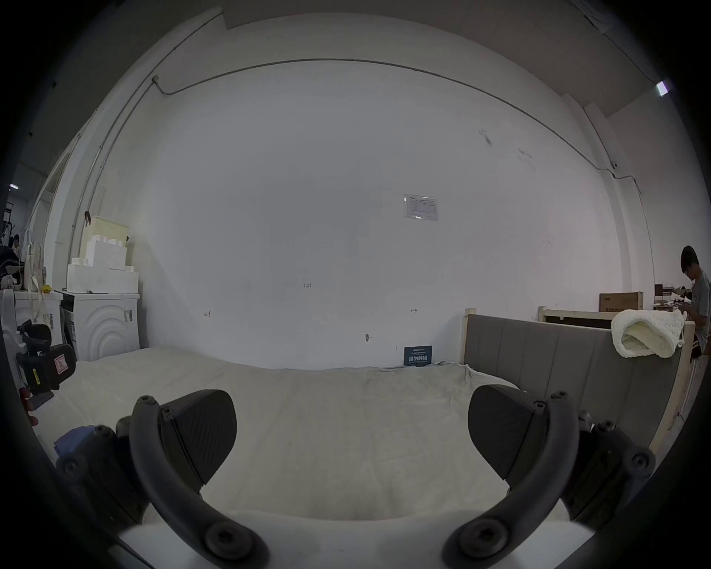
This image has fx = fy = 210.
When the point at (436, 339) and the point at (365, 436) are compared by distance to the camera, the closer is the point at (365, 436).
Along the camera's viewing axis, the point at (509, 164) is 1.3 m out.
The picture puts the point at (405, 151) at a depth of 1.2 m.
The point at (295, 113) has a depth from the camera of 1.2 m.
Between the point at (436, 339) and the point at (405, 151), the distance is 1.3 m.
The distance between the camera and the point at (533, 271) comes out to 1.3 m.
